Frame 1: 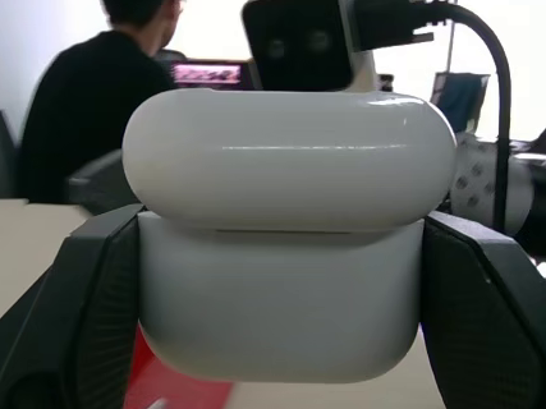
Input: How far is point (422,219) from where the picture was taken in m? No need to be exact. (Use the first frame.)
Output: 0.09
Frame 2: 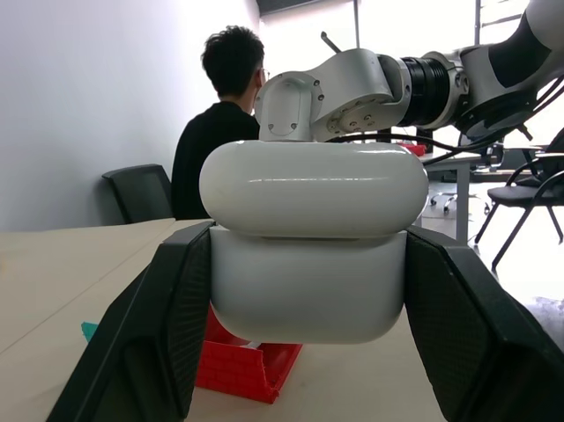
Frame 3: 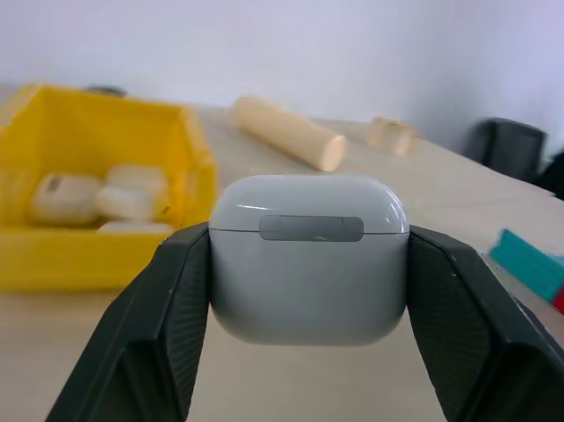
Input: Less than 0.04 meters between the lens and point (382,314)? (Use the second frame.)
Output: no
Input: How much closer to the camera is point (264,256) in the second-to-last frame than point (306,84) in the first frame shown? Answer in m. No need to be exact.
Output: 0.13
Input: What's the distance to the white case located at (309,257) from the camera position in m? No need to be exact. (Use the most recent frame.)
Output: 0.09
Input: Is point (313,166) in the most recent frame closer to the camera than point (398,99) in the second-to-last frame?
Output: no
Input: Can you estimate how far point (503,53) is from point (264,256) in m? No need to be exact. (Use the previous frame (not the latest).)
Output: 0.32
